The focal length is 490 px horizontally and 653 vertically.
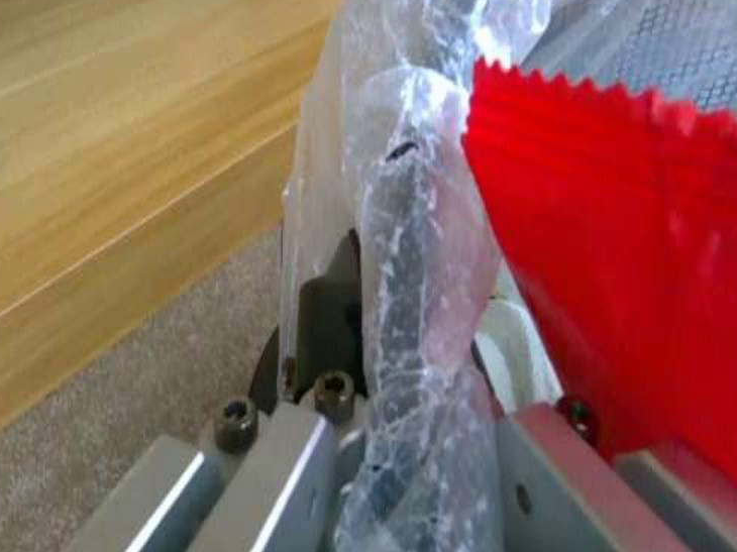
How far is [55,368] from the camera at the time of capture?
0.278 m

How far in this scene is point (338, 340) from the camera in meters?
0.102

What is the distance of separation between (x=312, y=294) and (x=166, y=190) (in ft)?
0.664

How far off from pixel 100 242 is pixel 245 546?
9.04 inches

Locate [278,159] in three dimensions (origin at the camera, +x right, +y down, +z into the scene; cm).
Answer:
(-6.2, -5.9, 33.4)

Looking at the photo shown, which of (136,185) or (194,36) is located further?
(194,36)

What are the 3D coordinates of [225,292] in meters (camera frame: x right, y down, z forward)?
(-0.102, 0.008, 0.347)

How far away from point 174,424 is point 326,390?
24.4 centimetres

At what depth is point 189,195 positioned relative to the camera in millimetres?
284

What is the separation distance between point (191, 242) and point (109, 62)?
103 mm

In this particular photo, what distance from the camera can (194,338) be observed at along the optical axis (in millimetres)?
327

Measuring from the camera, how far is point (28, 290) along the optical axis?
0.756 ft

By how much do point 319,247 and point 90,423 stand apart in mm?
240

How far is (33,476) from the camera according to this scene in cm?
27.1

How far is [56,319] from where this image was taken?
0.834ft

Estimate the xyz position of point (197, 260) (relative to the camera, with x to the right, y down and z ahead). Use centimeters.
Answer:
(-11.5, -0.8, 32.6)

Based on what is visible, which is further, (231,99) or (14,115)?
(231,99)

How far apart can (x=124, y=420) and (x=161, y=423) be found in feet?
0.072

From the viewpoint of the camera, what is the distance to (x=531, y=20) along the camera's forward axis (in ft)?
0.426

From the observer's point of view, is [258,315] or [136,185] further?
[258,315]

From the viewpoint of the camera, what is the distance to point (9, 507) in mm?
263
